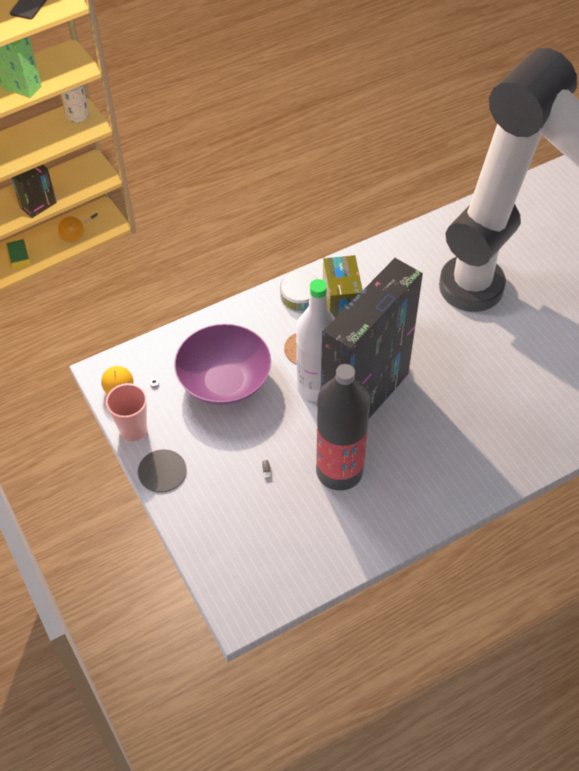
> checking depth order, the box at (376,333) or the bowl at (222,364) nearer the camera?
the box
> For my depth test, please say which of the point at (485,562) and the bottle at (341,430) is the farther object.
the point at (485,562)
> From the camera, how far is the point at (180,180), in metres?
~3.62 m
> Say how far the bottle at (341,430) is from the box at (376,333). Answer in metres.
~0.18 m
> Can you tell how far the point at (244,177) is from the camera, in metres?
~3.63 m
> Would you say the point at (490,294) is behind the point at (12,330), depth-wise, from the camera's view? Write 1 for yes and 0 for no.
0
